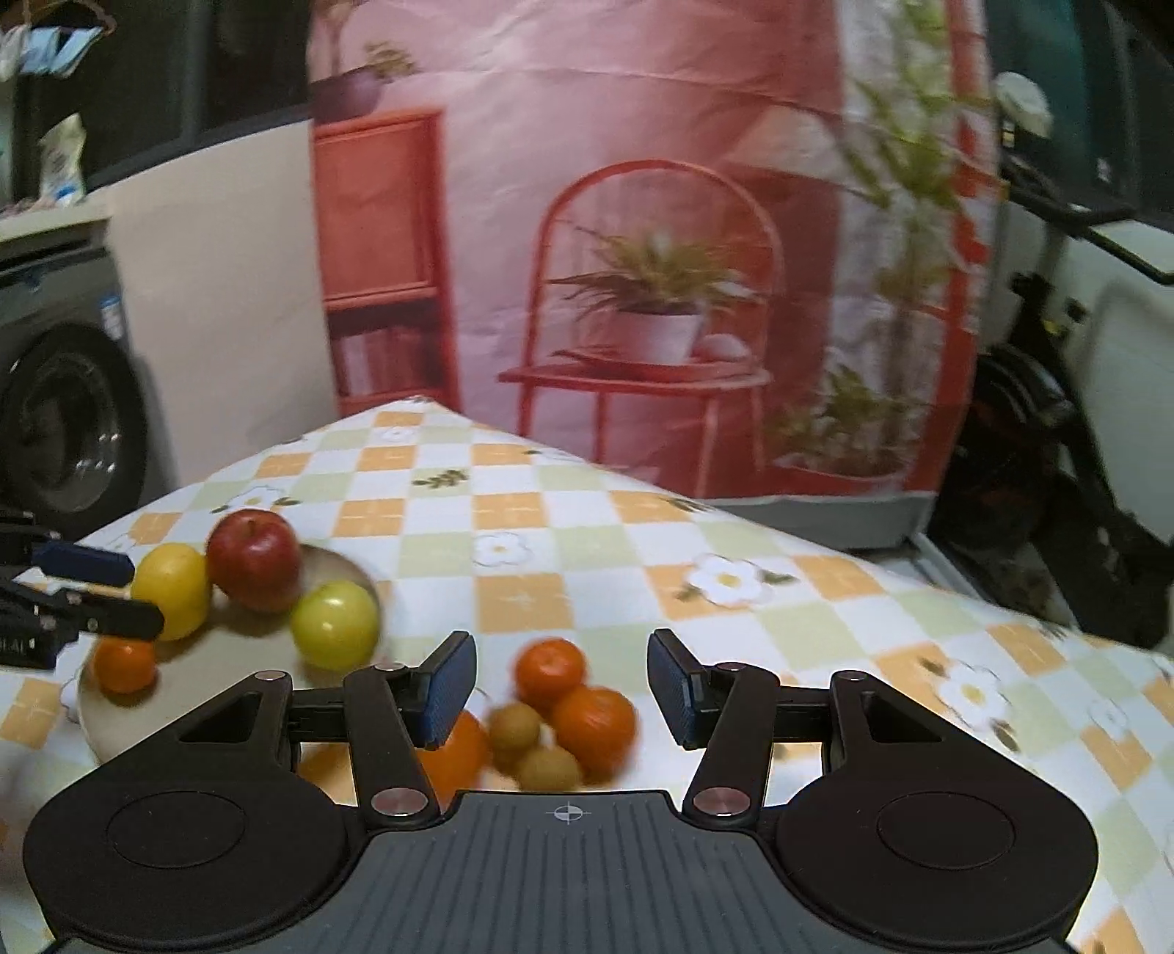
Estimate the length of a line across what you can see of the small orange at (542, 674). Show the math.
Actual size ≈ 3.7 cm
Edge pixels: (517, 696), (576, 646)
Apparent size = √((576 - 517)² + (696 - 646)²) = 77 px
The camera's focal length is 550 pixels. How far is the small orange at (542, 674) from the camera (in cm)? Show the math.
Distance from the camera = focal length · actual size / apparent size = 550 · 3.7 / 77 = 26.4 cm
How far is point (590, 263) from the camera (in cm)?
77.8
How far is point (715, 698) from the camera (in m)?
0.102
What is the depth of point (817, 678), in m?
0.270
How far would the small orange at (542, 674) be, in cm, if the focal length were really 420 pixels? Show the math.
Distance from the camera = focal length · actual size / apparent size = 420 · 3.7 / 77 = 20.2 cm
